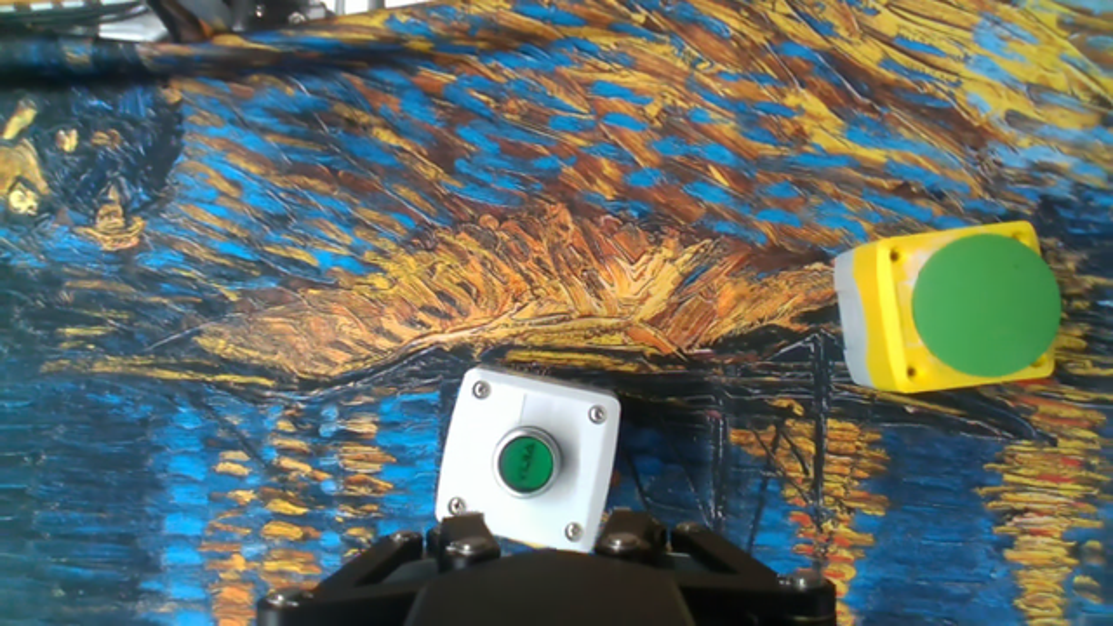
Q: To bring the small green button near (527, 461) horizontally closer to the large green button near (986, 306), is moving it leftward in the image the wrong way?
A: Yes
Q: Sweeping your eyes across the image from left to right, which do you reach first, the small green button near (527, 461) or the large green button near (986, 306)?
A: The small green button
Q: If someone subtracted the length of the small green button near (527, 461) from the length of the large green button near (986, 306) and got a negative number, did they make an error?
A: Yes
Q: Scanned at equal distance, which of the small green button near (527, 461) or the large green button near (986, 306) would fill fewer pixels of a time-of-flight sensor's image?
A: The small green button
